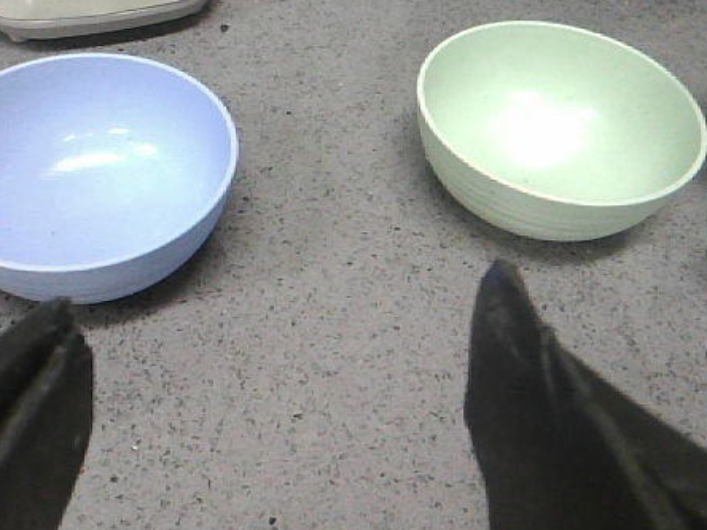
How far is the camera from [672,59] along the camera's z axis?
1.631 feet

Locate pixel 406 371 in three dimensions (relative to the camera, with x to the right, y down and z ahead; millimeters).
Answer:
(22, 44, 335)

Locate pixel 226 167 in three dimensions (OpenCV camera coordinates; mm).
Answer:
(-55, -42, 332)

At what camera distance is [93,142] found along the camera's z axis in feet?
1.235

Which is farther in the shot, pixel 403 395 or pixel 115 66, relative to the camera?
pixel 115 66

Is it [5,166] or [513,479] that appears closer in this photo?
[513,479]

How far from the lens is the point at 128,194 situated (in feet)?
1.213

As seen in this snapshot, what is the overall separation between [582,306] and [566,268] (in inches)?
0.86

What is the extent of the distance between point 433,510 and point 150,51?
1.011 feet

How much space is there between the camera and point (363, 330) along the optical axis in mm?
346

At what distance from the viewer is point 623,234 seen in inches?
15.57

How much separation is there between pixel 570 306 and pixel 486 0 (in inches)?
10.06

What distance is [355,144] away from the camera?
422 millimetres

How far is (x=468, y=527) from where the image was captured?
297 mm

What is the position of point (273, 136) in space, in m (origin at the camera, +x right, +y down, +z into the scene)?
(-0.044, -0.070, 0.420)

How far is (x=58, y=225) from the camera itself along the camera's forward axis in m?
0.356

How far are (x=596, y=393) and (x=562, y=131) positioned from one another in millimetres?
359

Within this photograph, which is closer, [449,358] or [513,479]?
[513,479]

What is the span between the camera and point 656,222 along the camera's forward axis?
0.403 metres

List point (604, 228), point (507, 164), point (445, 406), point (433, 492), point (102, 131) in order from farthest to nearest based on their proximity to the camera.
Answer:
point (507, 164) > point (102, 131) > point (604, 228) > point (445, 406) > point (433, 492)

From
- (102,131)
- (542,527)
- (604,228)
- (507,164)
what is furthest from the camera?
(507,164)

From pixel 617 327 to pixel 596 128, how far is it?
117mm

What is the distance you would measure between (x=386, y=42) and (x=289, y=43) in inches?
2.43
